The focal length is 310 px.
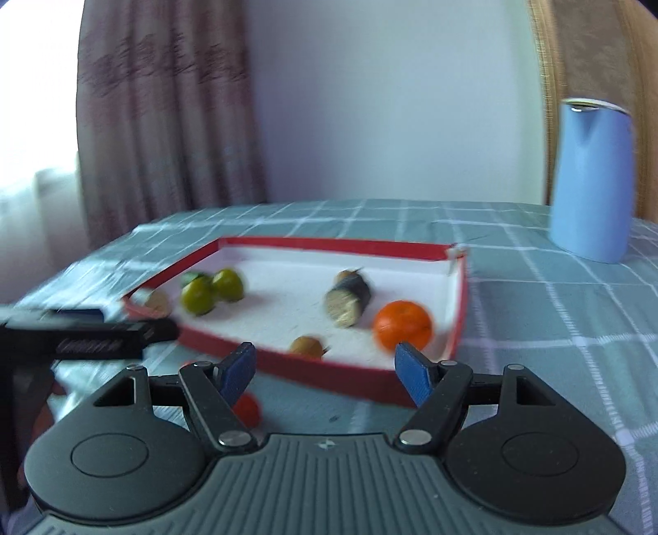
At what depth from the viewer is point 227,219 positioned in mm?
661

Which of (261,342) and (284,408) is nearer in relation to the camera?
(284,408)

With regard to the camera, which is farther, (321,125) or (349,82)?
(321,125)

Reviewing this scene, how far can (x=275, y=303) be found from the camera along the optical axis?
30.4 centimetres

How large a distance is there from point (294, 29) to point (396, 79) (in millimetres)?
527

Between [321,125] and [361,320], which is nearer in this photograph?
[361,320]

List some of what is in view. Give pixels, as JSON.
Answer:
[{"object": "small red fruit", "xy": [247, 410]}]

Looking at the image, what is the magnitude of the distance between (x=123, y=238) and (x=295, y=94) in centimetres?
93.3

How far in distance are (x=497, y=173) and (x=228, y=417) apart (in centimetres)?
111.3

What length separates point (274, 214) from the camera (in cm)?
64.8

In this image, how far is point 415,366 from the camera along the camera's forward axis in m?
0.10

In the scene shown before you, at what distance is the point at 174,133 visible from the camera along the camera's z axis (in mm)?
987

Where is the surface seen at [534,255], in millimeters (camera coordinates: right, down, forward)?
(280, -26, 345)

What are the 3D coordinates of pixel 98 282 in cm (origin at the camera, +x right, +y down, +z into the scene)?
(-38.1, 1.4, 41.2)

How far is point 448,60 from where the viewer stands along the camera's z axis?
0.81m

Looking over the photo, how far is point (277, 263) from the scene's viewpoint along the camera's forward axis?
0.39 meters

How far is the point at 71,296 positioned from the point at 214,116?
1068mm

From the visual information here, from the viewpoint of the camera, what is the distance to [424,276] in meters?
0.32
